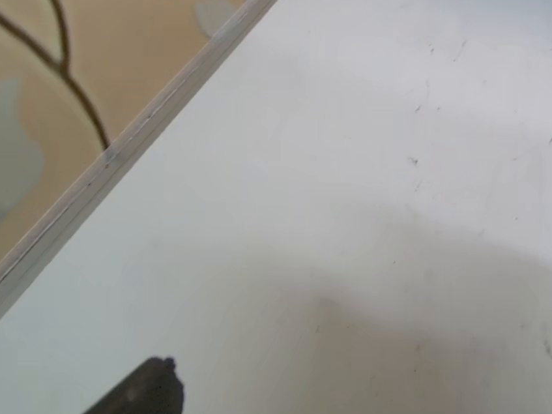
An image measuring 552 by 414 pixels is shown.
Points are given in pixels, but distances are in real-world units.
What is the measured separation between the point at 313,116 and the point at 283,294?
0.096 meters

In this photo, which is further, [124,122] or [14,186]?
[124,122]

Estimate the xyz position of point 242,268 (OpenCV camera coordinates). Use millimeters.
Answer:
(-12, 25, 215)

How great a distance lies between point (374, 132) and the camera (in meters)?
0.229

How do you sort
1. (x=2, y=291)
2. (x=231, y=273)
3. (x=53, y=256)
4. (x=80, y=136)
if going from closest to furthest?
(x=231, y=273)
(x=53, y=256)
(x=2, y=291)
(x=80, y=136)

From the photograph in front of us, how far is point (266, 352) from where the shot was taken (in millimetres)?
194

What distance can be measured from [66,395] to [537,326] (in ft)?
0.621

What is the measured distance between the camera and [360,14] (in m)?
0.280

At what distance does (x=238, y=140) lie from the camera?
25.3cm

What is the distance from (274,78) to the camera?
0.271 meters

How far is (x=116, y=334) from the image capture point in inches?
8.63

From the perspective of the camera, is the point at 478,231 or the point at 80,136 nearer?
the point at 478,231

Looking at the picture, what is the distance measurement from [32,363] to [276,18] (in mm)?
217

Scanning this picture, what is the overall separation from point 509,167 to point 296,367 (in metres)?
0.129

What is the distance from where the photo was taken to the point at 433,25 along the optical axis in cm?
25.6

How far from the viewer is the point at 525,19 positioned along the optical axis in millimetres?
238

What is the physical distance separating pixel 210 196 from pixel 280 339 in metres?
0.080

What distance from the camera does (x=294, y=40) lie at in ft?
0.932

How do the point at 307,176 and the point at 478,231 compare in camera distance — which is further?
the point at 307,176

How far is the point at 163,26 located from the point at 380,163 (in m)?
0.188

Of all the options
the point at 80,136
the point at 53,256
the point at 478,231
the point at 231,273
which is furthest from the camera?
the point at 80,136

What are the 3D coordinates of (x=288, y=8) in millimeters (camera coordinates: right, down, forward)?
(8, -132, 302)

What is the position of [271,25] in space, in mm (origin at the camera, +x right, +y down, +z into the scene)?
(-3, -117, 298)
